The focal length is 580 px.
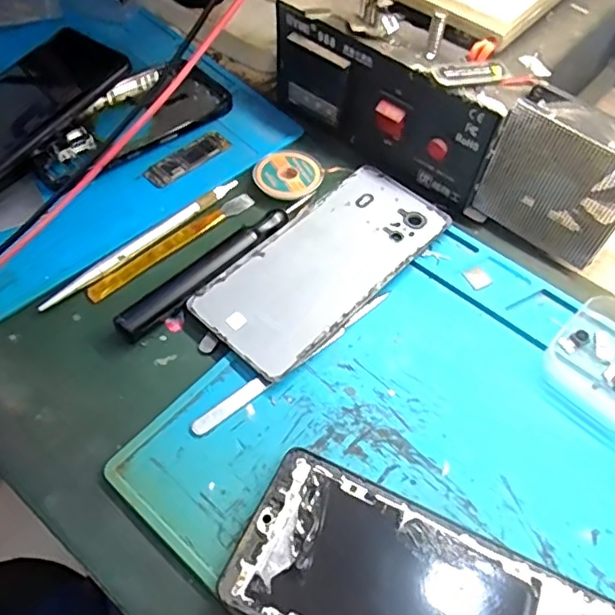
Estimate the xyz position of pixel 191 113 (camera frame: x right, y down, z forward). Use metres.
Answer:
(-0.084, -0.141, 0.418)

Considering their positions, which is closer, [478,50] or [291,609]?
[291,609]

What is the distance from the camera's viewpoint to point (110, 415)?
0.961 ft

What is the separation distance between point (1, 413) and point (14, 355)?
0.115 feet

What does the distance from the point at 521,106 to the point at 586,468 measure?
189 mm

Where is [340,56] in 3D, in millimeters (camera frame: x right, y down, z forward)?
(20, -152, 349)

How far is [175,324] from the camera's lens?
32.4cm

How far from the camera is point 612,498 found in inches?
10.89

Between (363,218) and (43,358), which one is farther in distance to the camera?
(363,218)

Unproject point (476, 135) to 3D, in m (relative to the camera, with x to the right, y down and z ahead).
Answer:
(0.095, -0.097, 0.325)

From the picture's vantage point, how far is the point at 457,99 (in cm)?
31.8

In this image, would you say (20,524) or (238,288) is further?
(20,524)

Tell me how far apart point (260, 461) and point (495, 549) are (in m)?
0.115

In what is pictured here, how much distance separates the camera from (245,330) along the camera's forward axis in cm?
31.8

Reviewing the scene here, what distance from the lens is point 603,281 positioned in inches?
14.17

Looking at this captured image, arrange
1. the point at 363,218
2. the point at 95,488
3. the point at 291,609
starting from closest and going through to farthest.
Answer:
the point at 291,609 < the point at 95,488 < the point at 363,218

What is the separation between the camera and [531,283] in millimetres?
345

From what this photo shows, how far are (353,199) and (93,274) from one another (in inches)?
6.54

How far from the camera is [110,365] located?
0.312 metres

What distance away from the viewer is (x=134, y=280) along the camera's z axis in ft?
1.121

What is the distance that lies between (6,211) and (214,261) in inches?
5.65

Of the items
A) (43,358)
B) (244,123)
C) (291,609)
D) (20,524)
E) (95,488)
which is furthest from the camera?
(20,524)

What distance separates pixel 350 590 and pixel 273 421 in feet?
0.286
